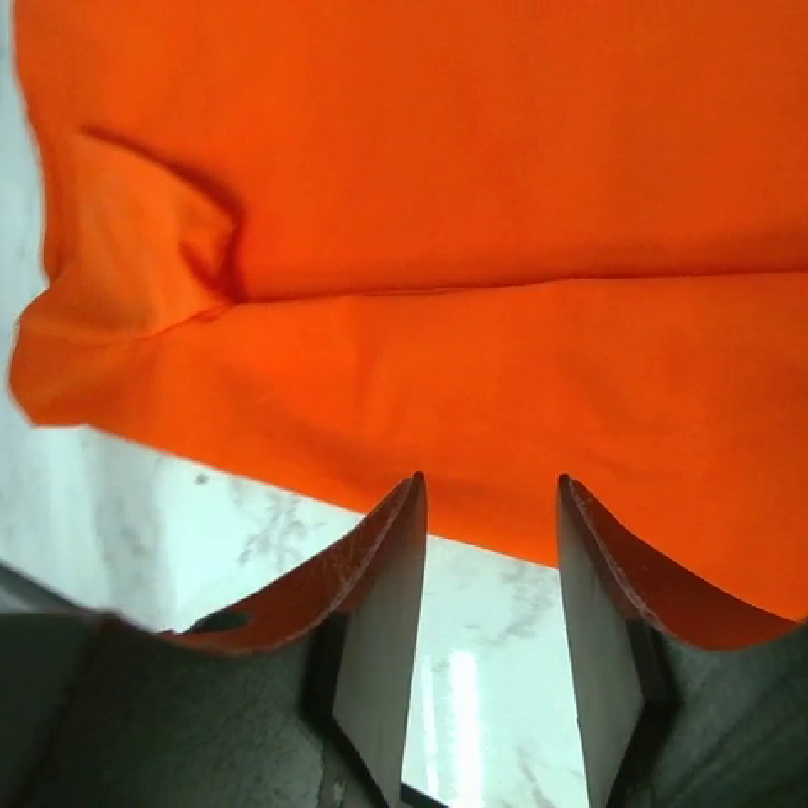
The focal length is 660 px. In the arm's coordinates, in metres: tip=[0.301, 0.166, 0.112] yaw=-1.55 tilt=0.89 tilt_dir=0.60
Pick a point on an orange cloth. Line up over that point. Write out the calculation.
Orange cloth: pixel (694, 256)
Spot straight below the gripper: (643, 429)
Error right in the picture ≈ 0.015 m
Error up in the picture ≈ 0.058 m
Picture right, in the arm's axes = (cos(yaw), sin(yaw)) = (cos(-1.55), sin(-1.55)) = (0.021, -1.000)
Picture up, in the arm's axes = (-sin(yaw), cos(yaw)) = (1.000, 0.021)
Move = error right · picture right + error up · picture up = 0.015 · (0.021, -1.000) + 0.058 · (1.000, 0.021) = (0.058, -0.014) m
Goal = tip + move = (0.301, 0.166) + (0.058, -0.014) = (0.359, 0.152) m
Distance to move = √(0.058² + (-0.014)²) = 0.060 m
Lined up already (within 0.02 m)? 0.060 ≥ 0.02, so no
